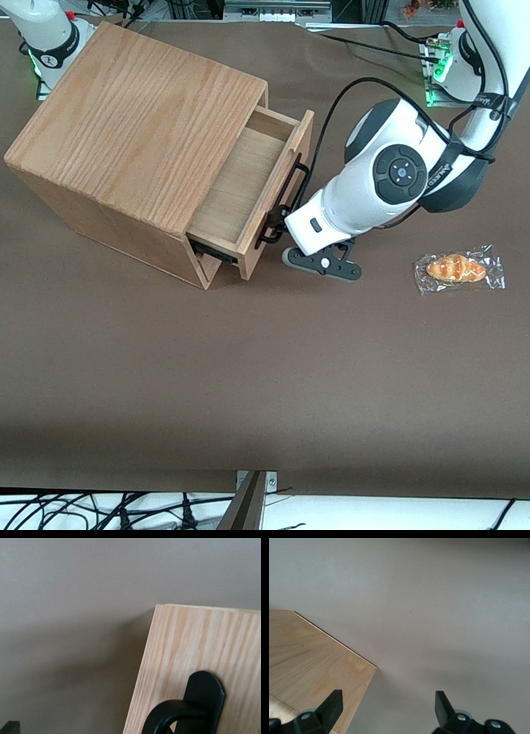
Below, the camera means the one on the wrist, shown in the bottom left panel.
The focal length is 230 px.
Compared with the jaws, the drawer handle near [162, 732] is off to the right.
